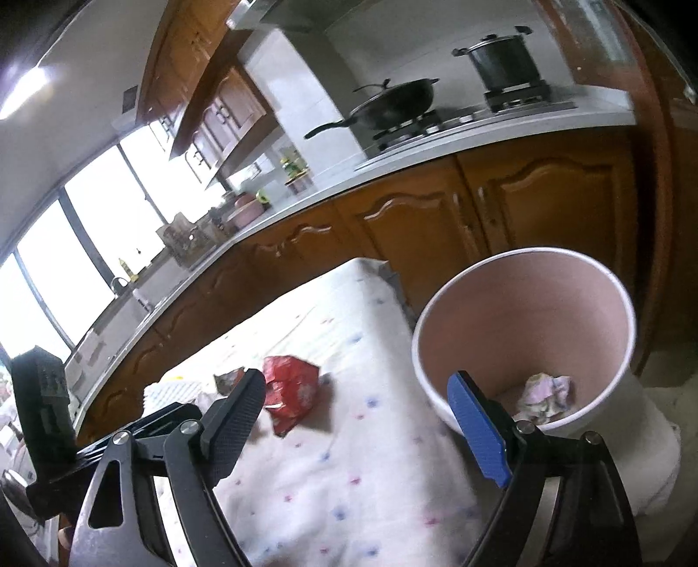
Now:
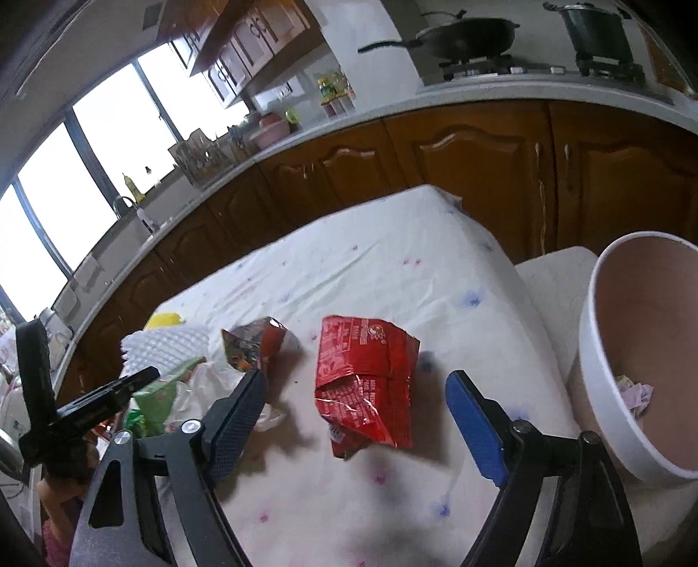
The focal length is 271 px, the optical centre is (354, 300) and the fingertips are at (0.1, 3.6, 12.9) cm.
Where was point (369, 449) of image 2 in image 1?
[293, 429]
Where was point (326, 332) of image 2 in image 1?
[265, 367]
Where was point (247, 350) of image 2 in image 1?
[229, 387]
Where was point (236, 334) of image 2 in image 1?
[223, 377]
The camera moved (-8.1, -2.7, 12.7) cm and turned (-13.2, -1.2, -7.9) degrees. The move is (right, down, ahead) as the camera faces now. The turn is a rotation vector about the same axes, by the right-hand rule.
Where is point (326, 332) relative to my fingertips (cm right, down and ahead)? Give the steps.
In image 1: (265, 367)
Lens distortion: too large to triangulate
Depth by eye ≈ 16.1 cm
Right of the camera = (x - centre x) × depth / focal length = (326 - 354) × 16.1 / 271 = -1.7 cm
Down from the camera = (y - centre y) × depth / focal length = (332 - 300) × 16.1 / 271 = 1.9 cm
Offset = (right, down, depth) - fingertips = (-1.7, 1.9, 16.1) - (0.1, 3.6, 12.9) = (-1.8, -1.7, 3.2) cm
Between the fingers? no
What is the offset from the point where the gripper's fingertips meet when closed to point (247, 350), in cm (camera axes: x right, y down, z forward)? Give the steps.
In image 1: (229, 387)
Lens distortion: too large to triangulate
Depth by eye ≈ 21.8 cm
Right of the camera ≈ -9.2 cm
Down from the camera ≈ 4.3 cm
Offset = (right, down, depth) - fingertips = (-9.2, 4.3, 21.8) - (0.1, 3.6, 12.9) = (-9.3, 0.7, 8.9) cm
Between the fingers? no
